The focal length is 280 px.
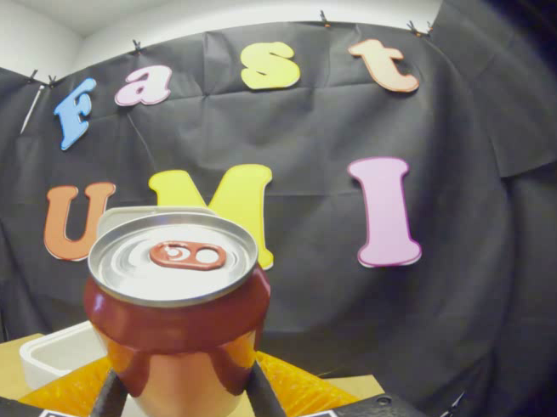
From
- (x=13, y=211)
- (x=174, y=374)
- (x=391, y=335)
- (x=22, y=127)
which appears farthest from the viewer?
(x=22, y=127)

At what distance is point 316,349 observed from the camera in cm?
60.6

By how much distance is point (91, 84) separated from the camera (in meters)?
0.874

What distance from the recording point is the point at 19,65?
32.19 inches

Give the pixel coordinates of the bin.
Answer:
(60, 355)

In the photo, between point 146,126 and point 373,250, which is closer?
point 373,250

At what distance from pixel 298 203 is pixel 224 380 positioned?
2.012 feet

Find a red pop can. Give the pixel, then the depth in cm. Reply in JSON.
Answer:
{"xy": [178, 318], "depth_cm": 6.4}

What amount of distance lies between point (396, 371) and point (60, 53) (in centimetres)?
252.3

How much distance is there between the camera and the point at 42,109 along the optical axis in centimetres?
87.3

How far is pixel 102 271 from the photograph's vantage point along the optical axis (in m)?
0.066

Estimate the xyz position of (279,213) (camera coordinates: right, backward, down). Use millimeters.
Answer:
(3, -684, 14)

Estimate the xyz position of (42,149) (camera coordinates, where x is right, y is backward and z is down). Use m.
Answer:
(-0.970, -0.812, -0.332)

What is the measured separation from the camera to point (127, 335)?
6.1 cm

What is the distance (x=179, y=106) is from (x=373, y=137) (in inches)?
23.59

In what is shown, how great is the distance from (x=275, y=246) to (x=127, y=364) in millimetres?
603

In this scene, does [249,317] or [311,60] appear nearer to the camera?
[249,317]

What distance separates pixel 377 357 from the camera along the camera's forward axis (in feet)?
1.941

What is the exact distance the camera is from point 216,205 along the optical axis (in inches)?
27.60
